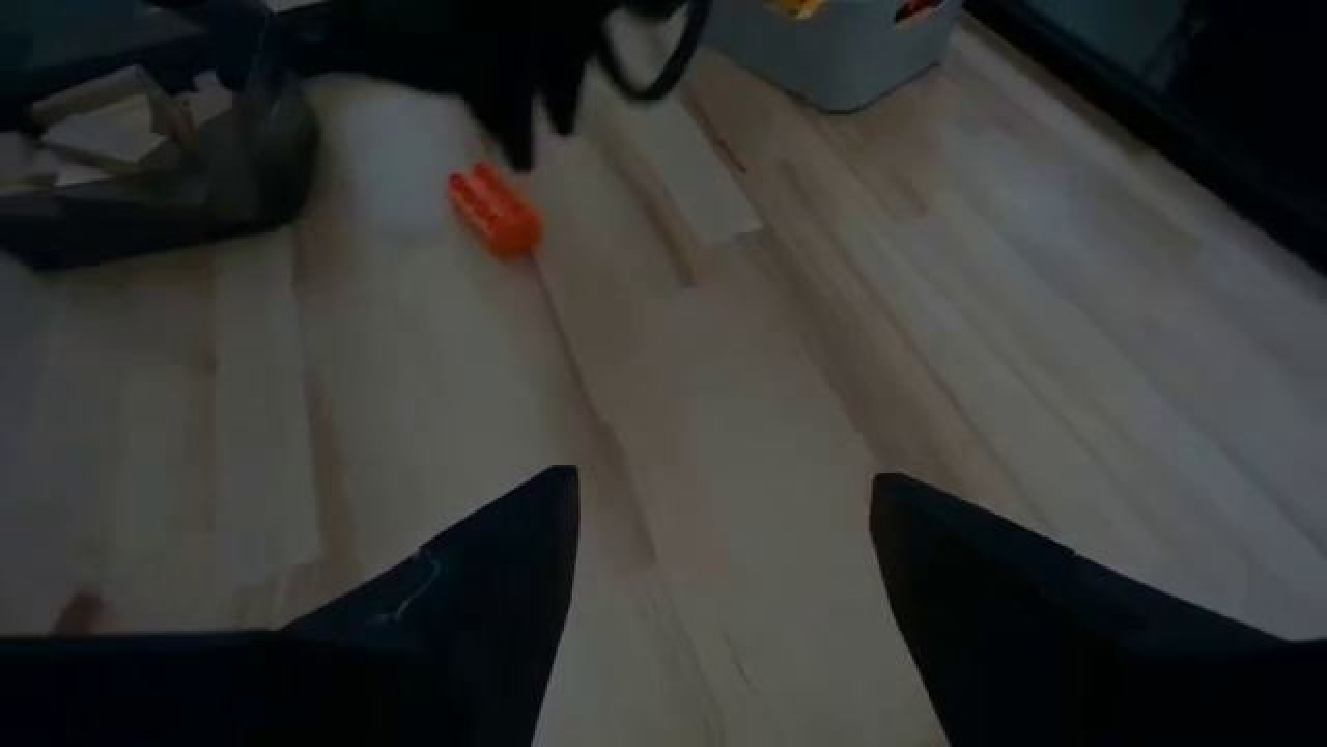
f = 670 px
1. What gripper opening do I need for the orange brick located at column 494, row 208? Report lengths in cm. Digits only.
3.5
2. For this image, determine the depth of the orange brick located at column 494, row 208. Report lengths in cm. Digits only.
39.7
